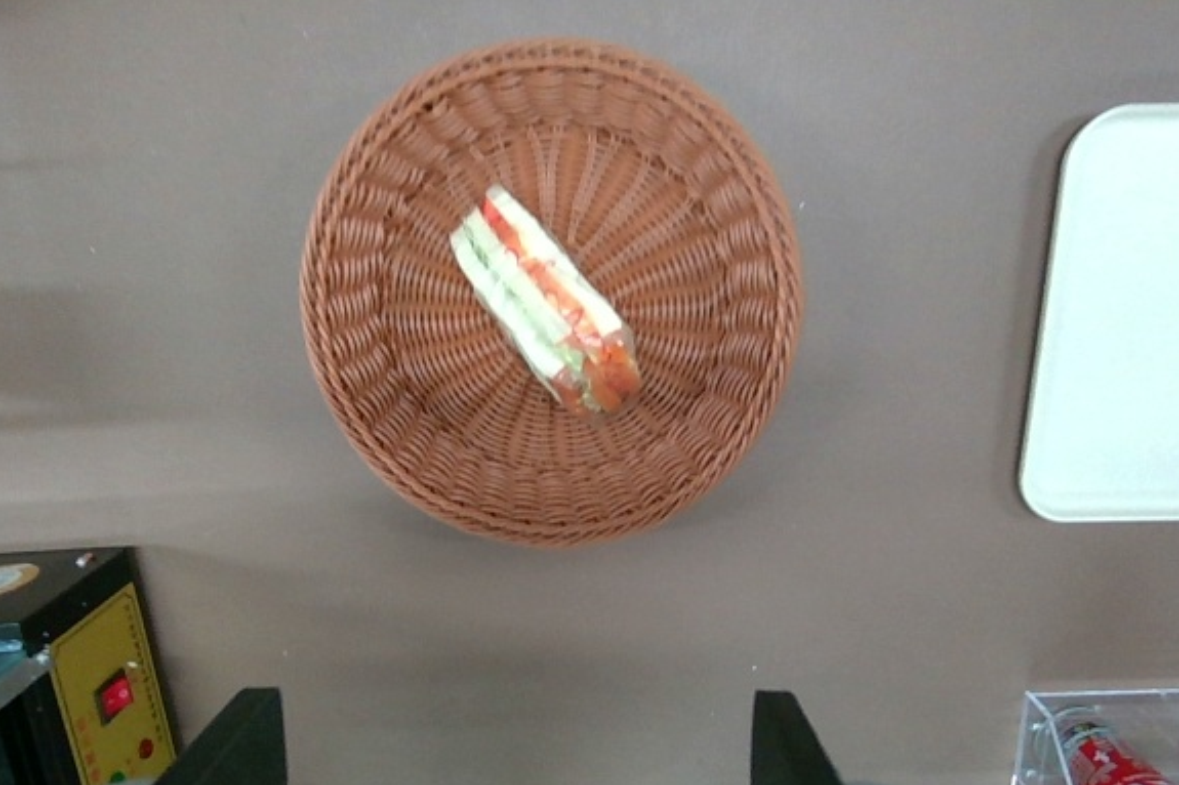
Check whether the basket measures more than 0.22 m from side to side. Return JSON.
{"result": true}

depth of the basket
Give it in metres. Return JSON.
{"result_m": 0.481}

